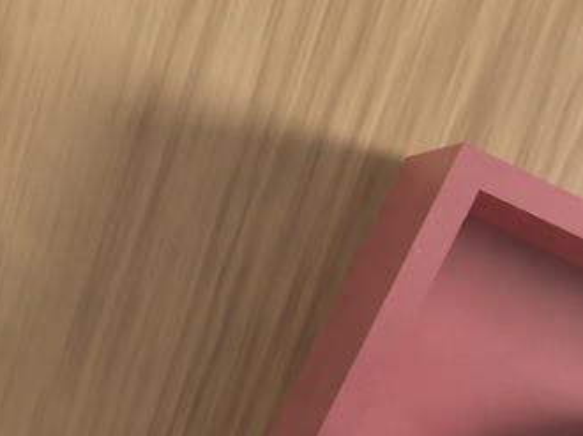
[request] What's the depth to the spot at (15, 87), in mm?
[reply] Its depth is about 152 millimeters.
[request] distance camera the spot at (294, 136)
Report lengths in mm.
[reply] Close to 155 millimeters.
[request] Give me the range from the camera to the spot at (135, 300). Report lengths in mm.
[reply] 155 millimeters.
